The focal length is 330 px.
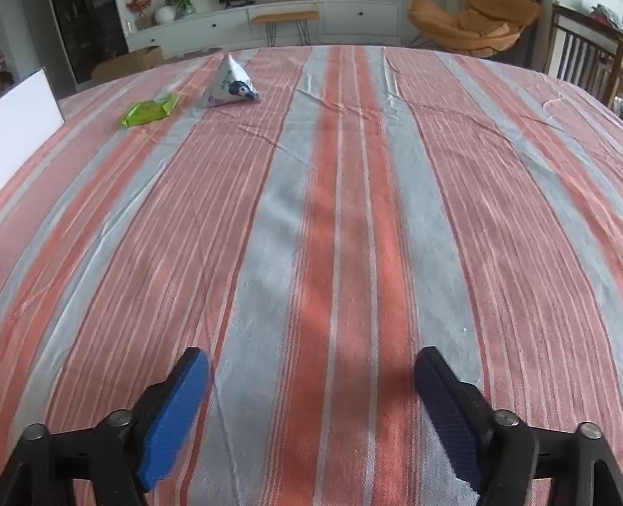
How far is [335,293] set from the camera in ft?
0.501

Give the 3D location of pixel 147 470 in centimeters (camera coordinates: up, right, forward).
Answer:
(-5.1, -3.8, 5.6)

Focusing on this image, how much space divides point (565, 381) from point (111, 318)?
0.231m

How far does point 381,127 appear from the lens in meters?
0.255

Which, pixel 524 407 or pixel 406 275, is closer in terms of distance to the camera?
pixel 524 407

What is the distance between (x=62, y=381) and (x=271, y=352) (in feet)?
0.370

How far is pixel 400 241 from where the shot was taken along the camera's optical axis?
0.564 ft

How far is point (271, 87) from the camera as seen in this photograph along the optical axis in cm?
32.3

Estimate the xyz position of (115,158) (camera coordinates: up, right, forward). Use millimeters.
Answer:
(89, -179, 252)

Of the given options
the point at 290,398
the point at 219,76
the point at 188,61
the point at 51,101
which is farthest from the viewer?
the point at 188,61

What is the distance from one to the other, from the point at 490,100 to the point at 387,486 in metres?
0.382

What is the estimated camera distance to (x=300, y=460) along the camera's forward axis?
104 mm

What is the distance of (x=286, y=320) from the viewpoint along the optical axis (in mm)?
144

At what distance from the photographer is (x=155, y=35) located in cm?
215.2

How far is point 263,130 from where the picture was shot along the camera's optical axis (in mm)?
255

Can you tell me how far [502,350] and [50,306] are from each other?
0.249 m

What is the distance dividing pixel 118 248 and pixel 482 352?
209 millimetres

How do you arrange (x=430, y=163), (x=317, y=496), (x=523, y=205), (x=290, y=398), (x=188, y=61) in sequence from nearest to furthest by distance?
(x=317, y=496) < (x=290, y=398) < (x=523, y=205) < (x=430, y=163) < (x=188, y=61)

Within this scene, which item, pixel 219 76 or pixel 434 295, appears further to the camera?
pixel 219 76

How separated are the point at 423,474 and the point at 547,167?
0.258m

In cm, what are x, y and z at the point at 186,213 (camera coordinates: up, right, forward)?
(2.6, -7.8, 19.4)

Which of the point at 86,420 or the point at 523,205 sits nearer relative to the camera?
the point at 86,420

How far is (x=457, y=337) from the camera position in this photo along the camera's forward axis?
0.134m
